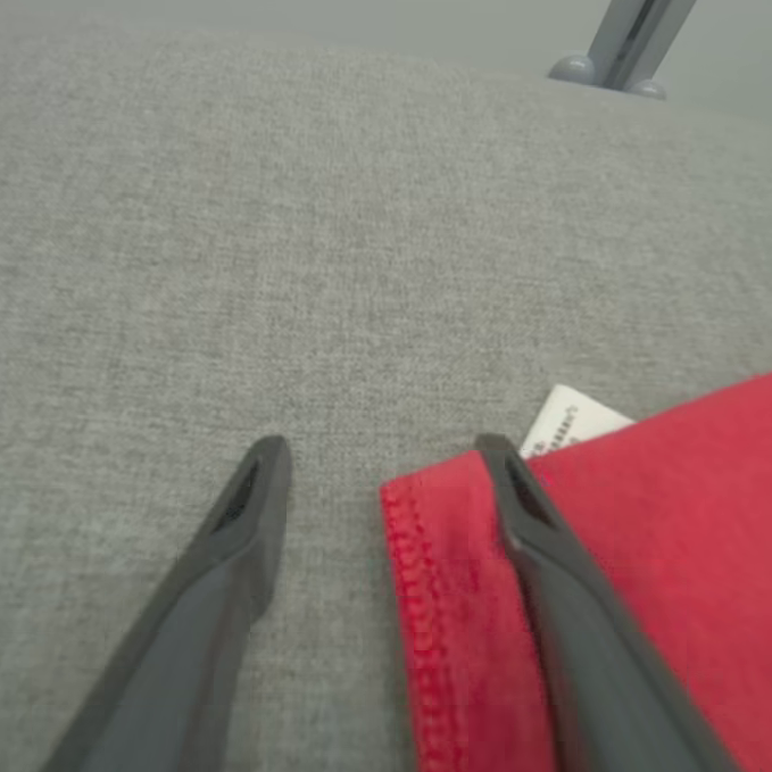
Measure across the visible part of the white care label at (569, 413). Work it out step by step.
Physical span ≈ 1.4 cm
Edges: (560, 384), (578, 442)
Apparent span = √((578 - 560)² + (442 - 384)²) = 61 px
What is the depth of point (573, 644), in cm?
6.8
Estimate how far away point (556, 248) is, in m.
0.15
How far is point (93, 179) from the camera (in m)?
0.13
